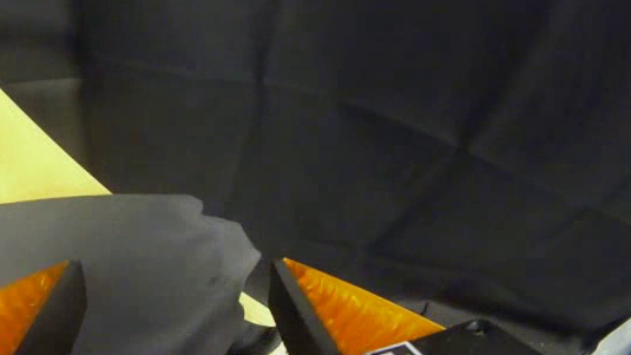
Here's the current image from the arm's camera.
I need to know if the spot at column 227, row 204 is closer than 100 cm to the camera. Yep.
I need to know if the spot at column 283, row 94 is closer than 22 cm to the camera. Nope.
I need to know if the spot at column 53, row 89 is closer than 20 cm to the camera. Nope.
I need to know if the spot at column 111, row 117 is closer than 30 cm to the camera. Nope.
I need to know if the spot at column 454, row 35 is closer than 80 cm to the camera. Yep.
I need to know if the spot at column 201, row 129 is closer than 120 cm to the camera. Yep.
